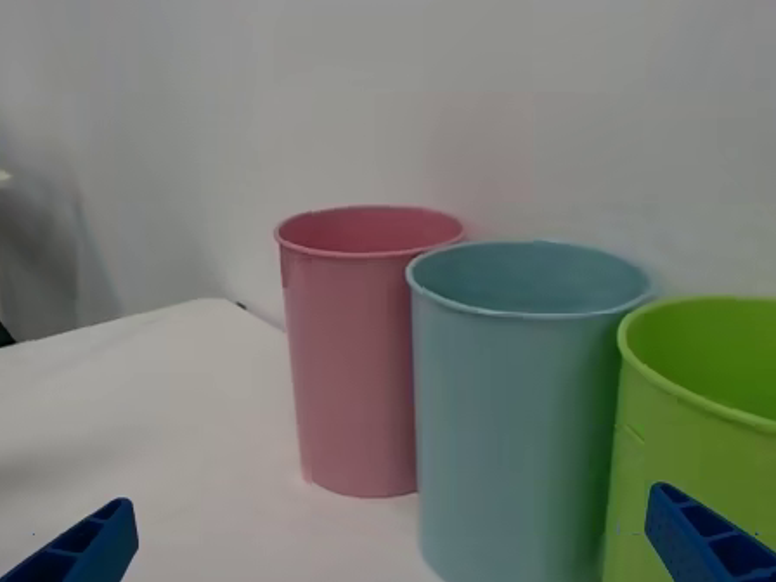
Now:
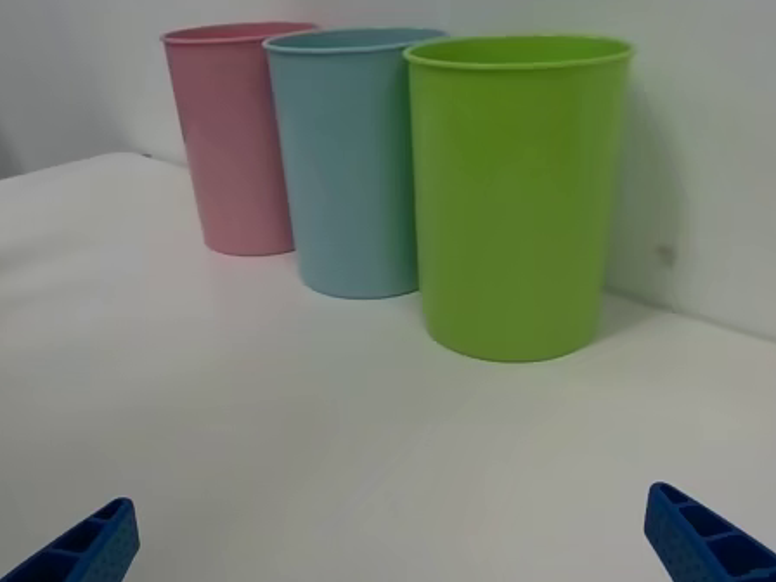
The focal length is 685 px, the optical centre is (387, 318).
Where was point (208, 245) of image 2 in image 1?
[305, 470]
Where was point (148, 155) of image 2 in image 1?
[243, 306]
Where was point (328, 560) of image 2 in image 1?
out of view
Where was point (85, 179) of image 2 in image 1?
[173, 336]
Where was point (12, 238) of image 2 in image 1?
[82, 425]
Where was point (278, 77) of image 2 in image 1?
[423, 326]
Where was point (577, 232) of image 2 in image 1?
out of view
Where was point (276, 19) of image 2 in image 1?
[408, 202]
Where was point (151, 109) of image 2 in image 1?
[252, 262]
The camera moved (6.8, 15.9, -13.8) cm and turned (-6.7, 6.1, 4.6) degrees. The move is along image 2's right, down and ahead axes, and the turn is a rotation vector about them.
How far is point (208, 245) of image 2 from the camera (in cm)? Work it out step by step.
In image 1: (305, 470)
Lens distortion: small
With the camera's turn undone = (305, 470) rotated by (6.7, -6.1, -4.6) degrees = (241, 399)
Shift in y = 399 − 245 = 154 px
Pixels from centre = 399 − 318 = 81 px
Depth = (focal length × move down − pixels from centre × move ahead) ÷ shift = (685 × 15.9 − 81 × (-13.8)) ÷ 154 = (10891.5 − (-1117.8)) ÷ 154 = 12009.3 ÷ 154 = 78.0 cm
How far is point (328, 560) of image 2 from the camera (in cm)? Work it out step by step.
In image 1: out of view, so can't triangulate
Estimated depth ≈ 36.8 cm
